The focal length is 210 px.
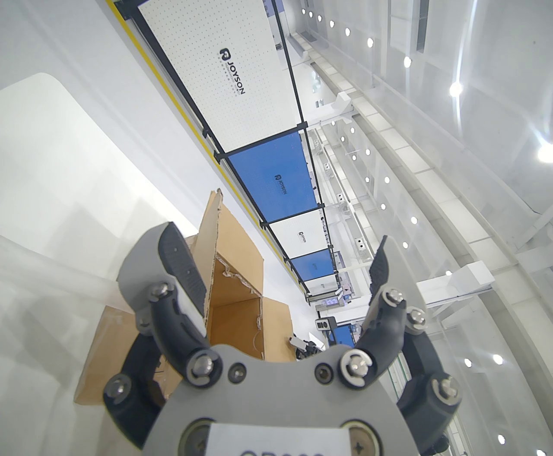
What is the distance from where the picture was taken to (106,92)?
115.5 centimetres

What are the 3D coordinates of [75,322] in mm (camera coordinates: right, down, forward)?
(-298, 136, 277)

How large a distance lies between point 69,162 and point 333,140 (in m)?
12.015

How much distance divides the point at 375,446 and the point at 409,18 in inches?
410.31

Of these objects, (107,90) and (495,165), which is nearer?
(107,90)

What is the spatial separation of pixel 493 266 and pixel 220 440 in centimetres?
855.8

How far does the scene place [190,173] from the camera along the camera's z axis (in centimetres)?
186.0

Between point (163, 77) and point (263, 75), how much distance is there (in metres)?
0.927

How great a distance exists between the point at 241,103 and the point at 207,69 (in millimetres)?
422

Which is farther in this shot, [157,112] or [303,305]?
[303,305]

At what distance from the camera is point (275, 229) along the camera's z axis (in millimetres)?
3756

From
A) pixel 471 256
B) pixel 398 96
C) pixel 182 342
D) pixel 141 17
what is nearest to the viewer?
pixel 182 342

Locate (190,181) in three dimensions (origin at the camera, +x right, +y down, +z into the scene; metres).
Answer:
(-0.817, -0.422, 1.829)

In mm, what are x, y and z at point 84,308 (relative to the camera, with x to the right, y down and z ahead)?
(-299, 122, 294)

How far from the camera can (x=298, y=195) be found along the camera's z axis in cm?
320.9

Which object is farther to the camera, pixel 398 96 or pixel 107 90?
pixel 398 96

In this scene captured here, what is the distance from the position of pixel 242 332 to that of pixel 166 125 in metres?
1.847

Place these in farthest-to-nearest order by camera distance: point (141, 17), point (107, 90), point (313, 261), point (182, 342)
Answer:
point (313, 261)
point (141, 17)
point (107, 90)
point (182, 342)

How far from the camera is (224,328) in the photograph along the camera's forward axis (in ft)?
1.821

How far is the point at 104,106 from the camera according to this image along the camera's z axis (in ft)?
3.666

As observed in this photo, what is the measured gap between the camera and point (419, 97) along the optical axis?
7.296 meters

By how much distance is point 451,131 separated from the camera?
257.93 inches

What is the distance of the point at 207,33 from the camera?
5.321ft
